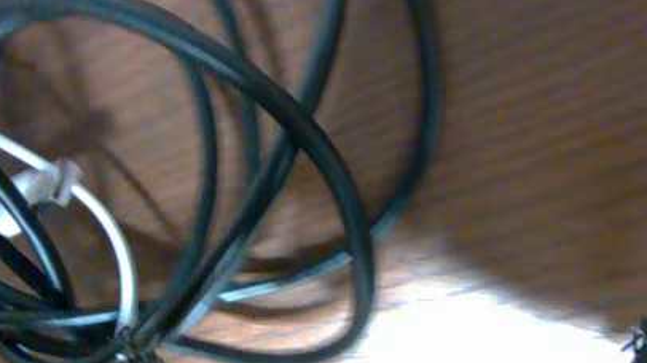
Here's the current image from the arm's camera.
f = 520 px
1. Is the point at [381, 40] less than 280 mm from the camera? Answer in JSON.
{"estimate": true}
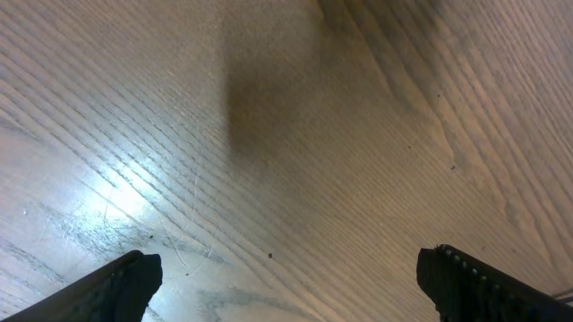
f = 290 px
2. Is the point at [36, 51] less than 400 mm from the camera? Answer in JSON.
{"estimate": true}
